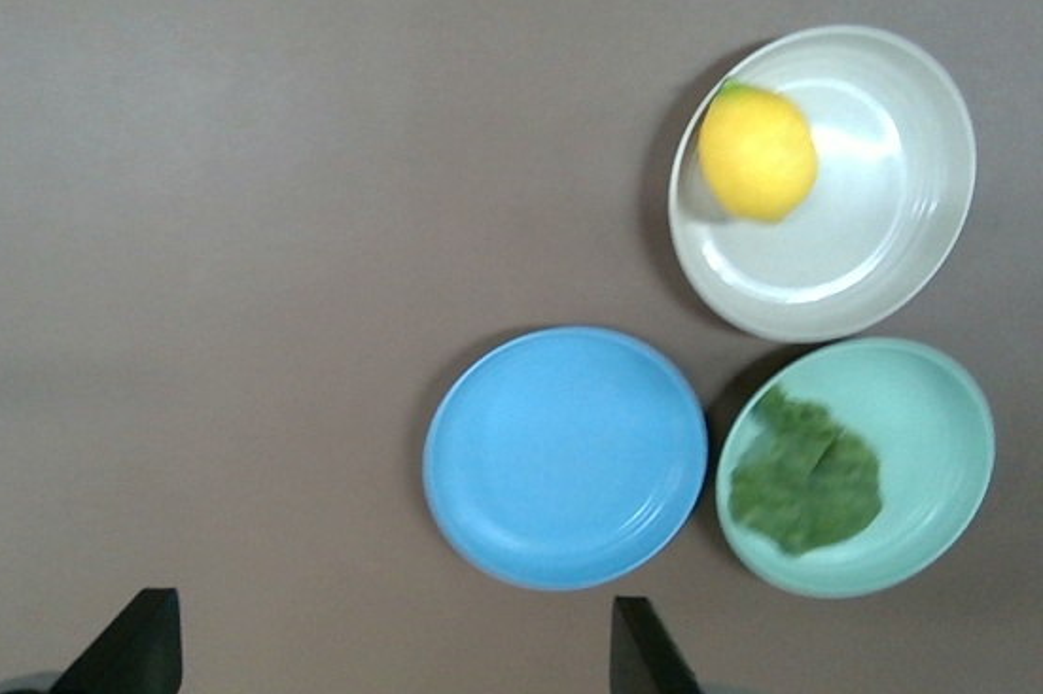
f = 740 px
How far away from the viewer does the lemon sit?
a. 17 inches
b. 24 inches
a. 17 inches
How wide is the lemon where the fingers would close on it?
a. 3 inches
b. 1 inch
a. 3 inches
